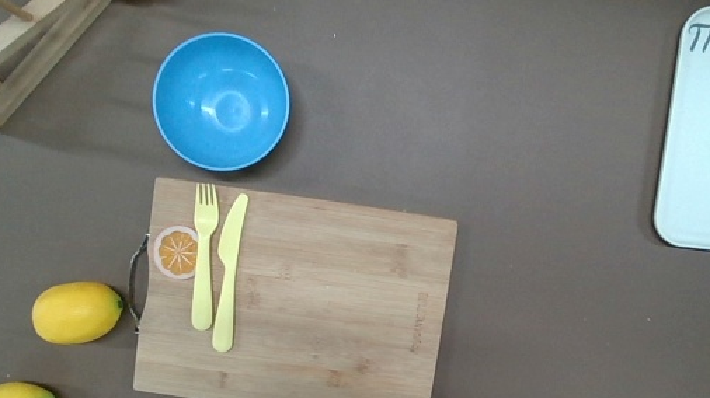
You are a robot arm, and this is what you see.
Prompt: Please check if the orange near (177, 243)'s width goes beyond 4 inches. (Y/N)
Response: N

